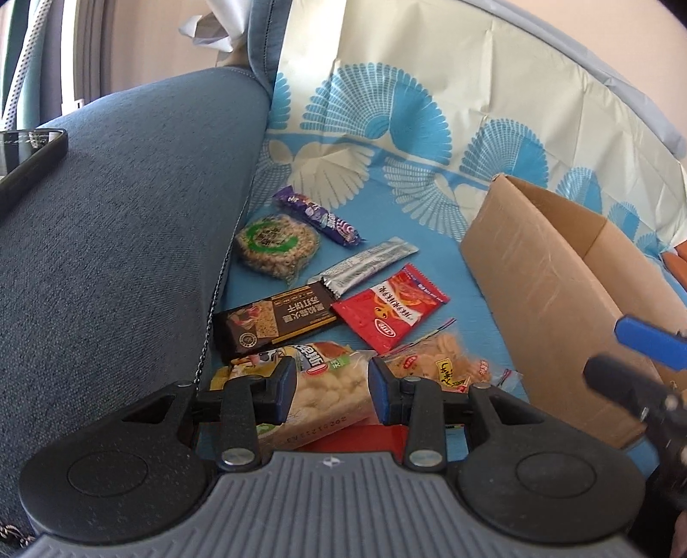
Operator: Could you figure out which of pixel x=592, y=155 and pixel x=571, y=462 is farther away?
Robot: Pixel x=592, y=155.
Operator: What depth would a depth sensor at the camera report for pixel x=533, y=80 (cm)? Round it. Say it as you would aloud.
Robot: Forty-nine centimetres.
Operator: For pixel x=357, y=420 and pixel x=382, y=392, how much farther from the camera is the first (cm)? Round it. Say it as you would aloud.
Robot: Nine centimetres.
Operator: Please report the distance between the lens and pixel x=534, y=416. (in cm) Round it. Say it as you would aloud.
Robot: Seven centimetres.
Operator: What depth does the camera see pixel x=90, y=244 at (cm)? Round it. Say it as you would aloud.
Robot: Nine centimetres.
